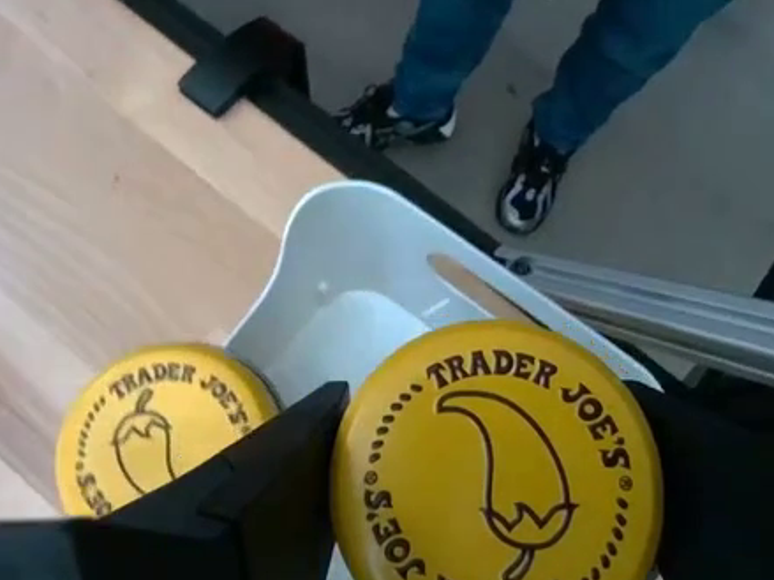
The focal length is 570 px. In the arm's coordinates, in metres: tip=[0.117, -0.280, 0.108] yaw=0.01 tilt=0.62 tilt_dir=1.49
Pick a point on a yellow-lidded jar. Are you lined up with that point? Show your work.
Yellow-lidded jar: at (496, 473)
Spot straight below the gripper: (478, 415)
Gap right in the image ≈ -0.002 m
Gap up in the image ≈ -0.011 m
Image right, in the arm's axes = (cos(yaw), sin(yaw)) = (cos(0.01), sin(0.01)) = (1.000, 0.010)
Image up, in the arm's axes = (-sin(yaw), cos(yaw)) = (-0.010, 1.000)
Move = gap right · image right + gap up · image up = -0.002 · (1.000, 0.010) + (-0.011) · (-0.010, 1.000) = (-0.002, -0.011) m
Target = tip + move = (0.117, -0.280) + (-0.002, -0.011) = (0.115, -0.291) m
Distance to move = √((-0.002)² + (-0.011)²) = 0.011 m
Lined up (within 0.02 m)? 0.011 < 0.02, so yes
